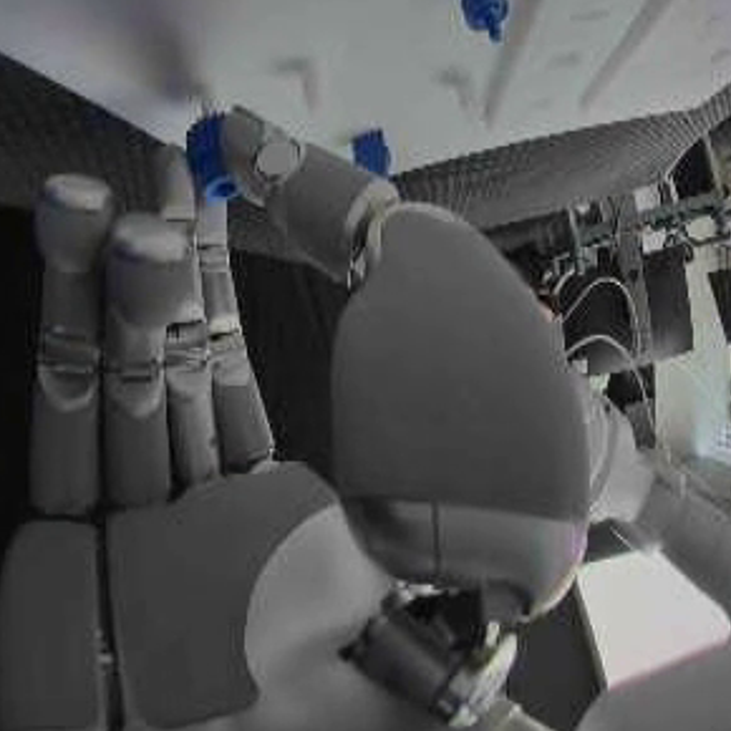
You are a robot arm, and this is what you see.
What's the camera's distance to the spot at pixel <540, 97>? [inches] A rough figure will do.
6 in, roughly.

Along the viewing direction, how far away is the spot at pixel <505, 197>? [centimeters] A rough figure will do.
It's about 41 cm away.

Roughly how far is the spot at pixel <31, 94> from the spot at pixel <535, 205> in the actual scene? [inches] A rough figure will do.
approx 24 in

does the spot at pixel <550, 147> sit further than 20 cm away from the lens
yep

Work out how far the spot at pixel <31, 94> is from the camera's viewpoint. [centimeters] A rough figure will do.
I'd estimate 6 cm.

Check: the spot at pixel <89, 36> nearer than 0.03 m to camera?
nope

